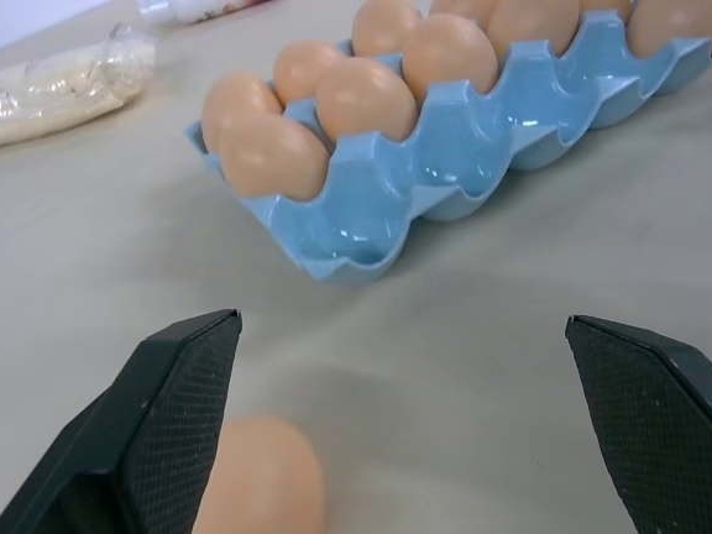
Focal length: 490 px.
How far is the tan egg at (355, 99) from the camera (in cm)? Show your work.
True size ≈ 4.1 cm
Edge pixels: (315, 100), (413, 98)
Size in the image = √((413 - 315)² + (100 - 98)²) = 98 px
Depth = focal length · true size / size in the image = 490 · 4.1 / 98 = 20.5 cm
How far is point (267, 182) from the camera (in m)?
0.190
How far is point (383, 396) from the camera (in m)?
0.151
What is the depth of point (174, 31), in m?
0.504
